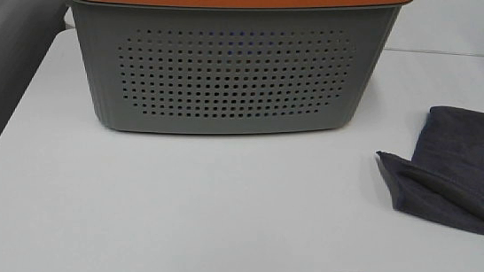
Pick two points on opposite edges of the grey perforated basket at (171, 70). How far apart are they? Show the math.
True size ~ 31.9 cm
Edges: (85, 66), (371, 70)
Size in the image = sqrt((371 - 85)**2 + (70 - 66)**2) = 286 px
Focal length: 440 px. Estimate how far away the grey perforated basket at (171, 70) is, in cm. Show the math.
Depth = focal length * true size / size in the image = 440 * 31.9 / 286 = 49.1 cm
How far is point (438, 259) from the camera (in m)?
0.438
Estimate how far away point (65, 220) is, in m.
0.455
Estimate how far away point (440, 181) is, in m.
0.490
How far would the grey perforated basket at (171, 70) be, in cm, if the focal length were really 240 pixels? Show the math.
Depth = focal length * true size / size in the image = 240 * 31.9 / 286 = 26.8 cm
